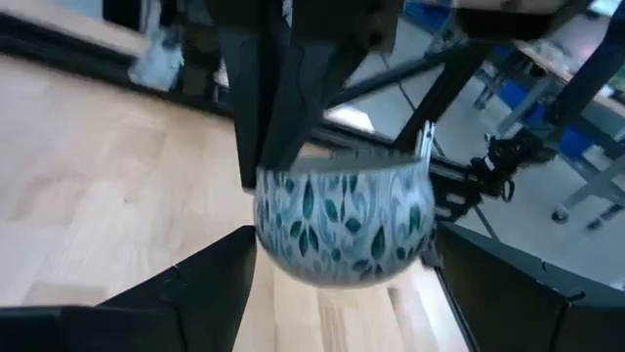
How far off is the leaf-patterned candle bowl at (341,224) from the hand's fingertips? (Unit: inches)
1.0
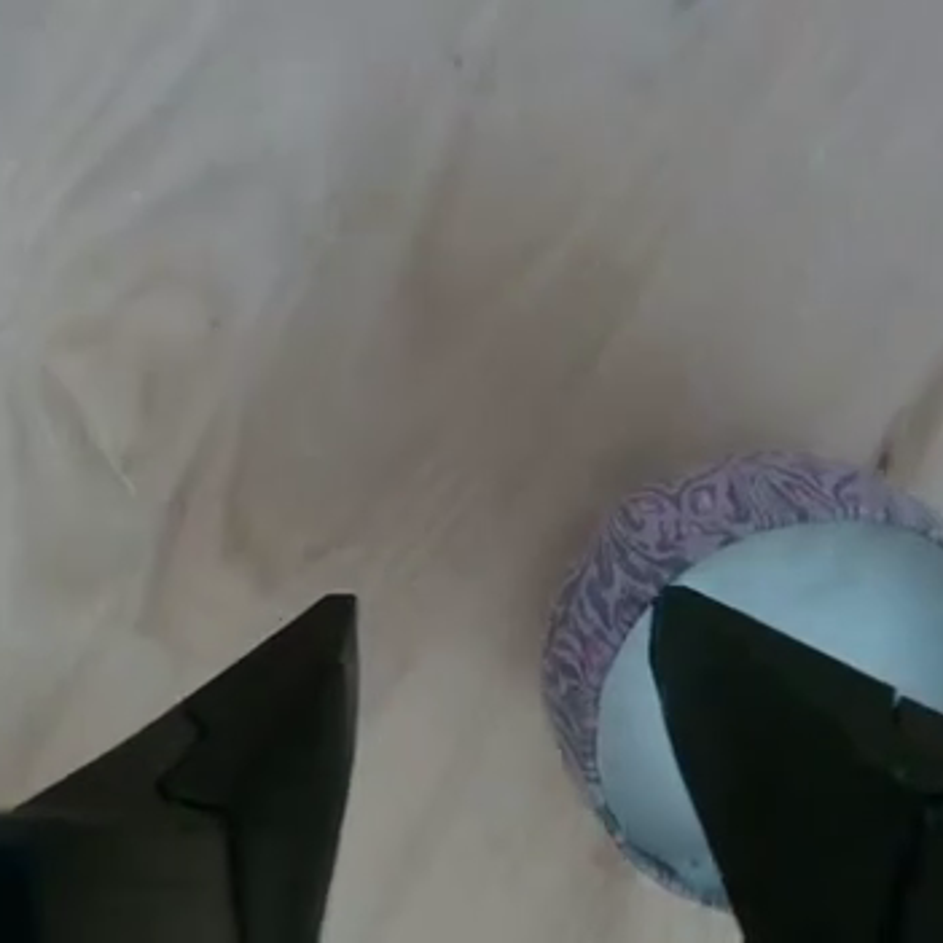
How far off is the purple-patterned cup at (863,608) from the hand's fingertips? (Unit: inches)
2.0
